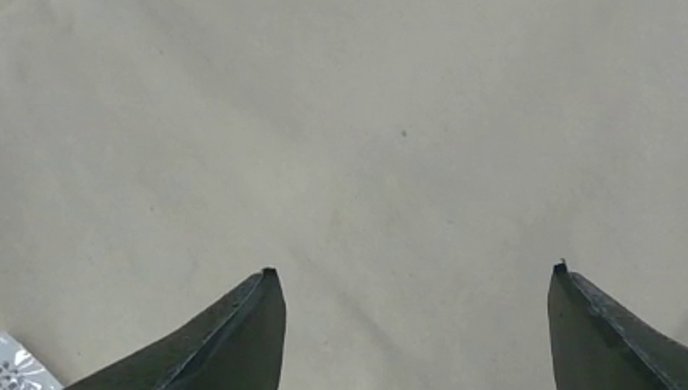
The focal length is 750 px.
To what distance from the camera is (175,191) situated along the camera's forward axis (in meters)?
0.305

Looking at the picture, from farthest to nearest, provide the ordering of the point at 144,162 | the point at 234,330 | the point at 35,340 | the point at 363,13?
the point at 363,13 > the point at 144,162 > the point at 35,340 > the point at 234,330

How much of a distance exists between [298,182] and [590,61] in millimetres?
139

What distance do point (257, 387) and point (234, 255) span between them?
0.175m

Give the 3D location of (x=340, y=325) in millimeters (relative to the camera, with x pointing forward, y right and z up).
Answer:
(290, -1, -50)

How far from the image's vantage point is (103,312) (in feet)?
0.955

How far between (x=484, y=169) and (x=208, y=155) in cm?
11.3

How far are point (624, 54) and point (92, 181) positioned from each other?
0.760ft

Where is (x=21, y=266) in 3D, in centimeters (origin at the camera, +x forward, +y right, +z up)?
(29.7, -12.1, -2.7)

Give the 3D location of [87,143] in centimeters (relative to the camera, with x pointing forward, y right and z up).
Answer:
(31.2, -10.1, 2.1)

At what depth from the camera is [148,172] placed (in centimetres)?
30.8

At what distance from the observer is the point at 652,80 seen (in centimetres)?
32.1

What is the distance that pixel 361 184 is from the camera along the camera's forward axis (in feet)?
1.005

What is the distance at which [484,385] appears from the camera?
283 mm

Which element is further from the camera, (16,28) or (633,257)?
(16,28)

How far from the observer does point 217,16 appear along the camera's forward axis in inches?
12.94

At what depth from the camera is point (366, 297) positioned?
0.960 ft

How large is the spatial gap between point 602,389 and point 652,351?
11 millimetres

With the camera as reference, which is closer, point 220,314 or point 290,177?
point 220,314

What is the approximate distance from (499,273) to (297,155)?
9.5 centimetres

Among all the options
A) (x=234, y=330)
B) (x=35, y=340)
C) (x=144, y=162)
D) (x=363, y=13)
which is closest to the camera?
(x=234, y=330)

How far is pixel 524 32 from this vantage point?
32.8 centimetres

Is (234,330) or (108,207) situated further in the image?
(108,207)
